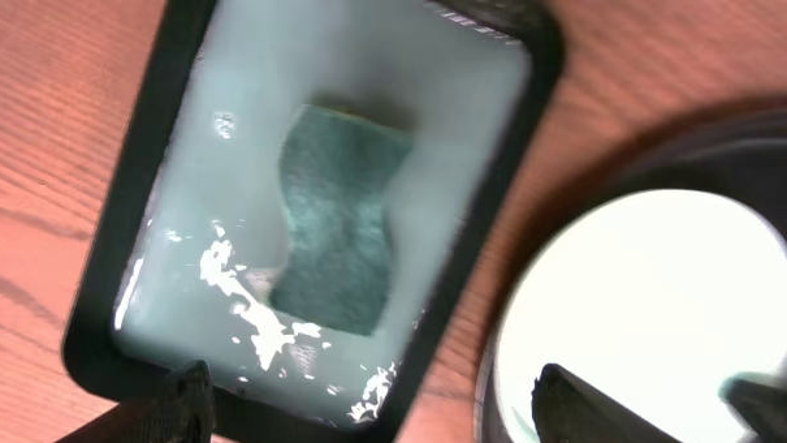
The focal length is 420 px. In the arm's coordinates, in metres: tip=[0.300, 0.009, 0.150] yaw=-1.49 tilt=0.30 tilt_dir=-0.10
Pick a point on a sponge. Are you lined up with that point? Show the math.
Sponge: at (342, 155)
Where the gripper would land: (359, 259)
Error right in the image: about -0.009 m
Error up in the image: about 0.054 m
Image right, in the arm's axes = (cos(yaw), sin(yaw)) = (cos(-1.49), sin(-1.49)) = (0.081, -0.997)
Image up, in the arm's axes = (-sin(yaw), cos(yaw)) = (0.997, 0.081)
Move = error right * image right + error up * image up = -0.009 * (0.081, -0.997) + 0.054 * (0.997, 0.081) = (0.053, 0.013) m
Goal = tip + move = (0.300, 0.009) + (0.053, 0.013) = (0.353, 0.022) m
Length of the move = sqrt(0.053^2 + 0.013^2) = 0.055 m
Lined up (within 0.02 m)? 0.055 >= 0.02, so no
